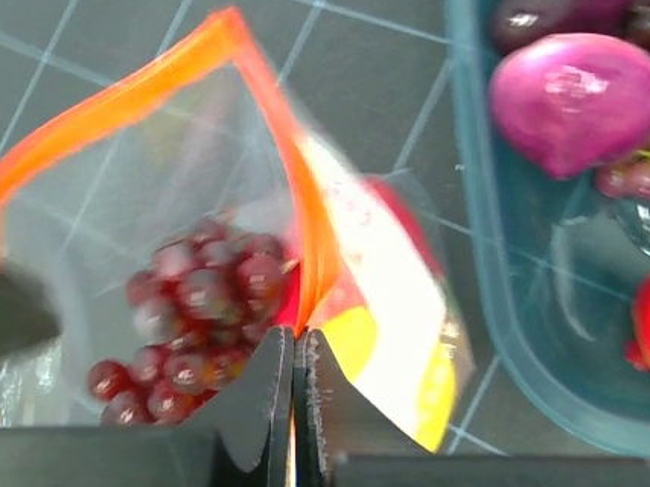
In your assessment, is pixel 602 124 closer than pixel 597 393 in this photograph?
Yes

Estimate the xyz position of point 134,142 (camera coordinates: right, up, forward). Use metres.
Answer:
(-0.151, 0.080, 0.471)

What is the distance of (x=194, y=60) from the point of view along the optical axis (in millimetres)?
173

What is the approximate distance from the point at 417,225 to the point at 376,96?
0.302 feet

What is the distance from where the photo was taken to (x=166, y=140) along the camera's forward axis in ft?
1.51

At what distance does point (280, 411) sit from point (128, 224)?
0.39m

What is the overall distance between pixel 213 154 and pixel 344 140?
0.10 meters

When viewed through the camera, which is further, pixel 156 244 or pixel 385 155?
pixel 156 244

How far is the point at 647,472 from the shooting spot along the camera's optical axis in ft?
0.11

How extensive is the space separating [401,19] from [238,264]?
25.3 centimetres

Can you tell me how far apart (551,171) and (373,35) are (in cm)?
17.3

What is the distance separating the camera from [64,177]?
1.559 feet

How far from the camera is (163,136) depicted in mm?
463

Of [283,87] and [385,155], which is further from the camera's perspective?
[283,87]

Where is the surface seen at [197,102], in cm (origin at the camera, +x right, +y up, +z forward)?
(-9.9, 10.9, 46.4)

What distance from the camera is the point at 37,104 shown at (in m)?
0.48

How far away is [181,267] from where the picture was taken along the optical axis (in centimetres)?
22.4

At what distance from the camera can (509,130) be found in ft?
0.97

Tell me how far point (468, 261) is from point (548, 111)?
109mm

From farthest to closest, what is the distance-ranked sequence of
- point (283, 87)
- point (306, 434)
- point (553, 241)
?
point (283, 87), point (553, 241), point (306, 434)

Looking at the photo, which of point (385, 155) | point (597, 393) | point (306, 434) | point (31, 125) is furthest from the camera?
point (31, 125)

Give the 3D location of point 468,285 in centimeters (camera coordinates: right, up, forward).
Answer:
(8.5, -2.5, 35.7)

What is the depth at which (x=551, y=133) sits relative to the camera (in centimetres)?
28.1
